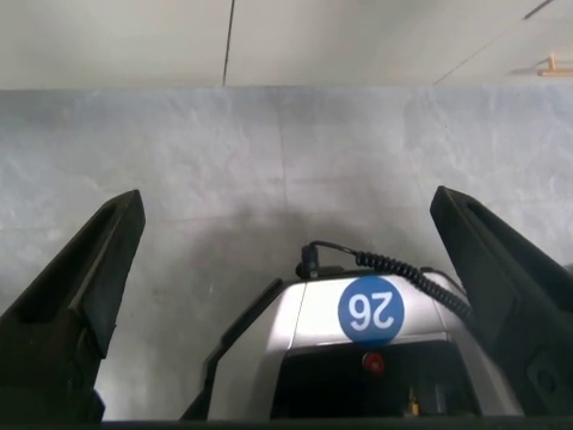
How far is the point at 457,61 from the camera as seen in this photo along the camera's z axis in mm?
656

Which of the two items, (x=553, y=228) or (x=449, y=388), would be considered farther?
(x=553, y=228)

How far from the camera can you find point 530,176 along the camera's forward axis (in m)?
0.945

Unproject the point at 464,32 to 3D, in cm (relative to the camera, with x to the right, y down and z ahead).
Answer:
(25.0, -25.7, 56.7)

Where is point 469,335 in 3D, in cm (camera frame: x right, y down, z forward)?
(25.9, 17.1, 56.9)

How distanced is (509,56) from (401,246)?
396mm

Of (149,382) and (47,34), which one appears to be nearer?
(47,34)

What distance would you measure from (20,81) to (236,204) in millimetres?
411

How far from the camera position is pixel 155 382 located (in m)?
0.716

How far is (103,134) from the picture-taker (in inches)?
28.62

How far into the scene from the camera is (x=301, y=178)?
81.2 cm

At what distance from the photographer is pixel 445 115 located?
2.949 ft

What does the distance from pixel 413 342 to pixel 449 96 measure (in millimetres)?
593

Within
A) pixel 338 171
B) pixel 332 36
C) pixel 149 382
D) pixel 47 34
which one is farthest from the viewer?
pixel 338 171

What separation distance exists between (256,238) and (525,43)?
1.816ft

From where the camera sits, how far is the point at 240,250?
2.530 feet

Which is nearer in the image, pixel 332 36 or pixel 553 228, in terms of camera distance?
pixel 332 36

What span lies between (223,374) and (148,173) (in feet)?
1.368

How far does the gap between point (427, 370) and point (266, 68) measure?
504 millimetres

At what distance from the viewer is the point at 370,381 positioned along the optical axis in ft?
1.799

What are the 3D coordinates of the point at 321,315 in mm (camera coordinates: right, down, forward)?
(46, 138, 534)

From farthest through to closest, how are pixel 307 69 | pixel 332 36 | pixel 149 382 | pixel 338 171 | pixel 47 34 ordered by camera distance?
pixel 338 171, pixel 149 382, pixel 307 69, pixel 332 36, pixel 47 34

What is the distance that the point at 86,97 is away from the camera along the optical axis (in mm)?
721
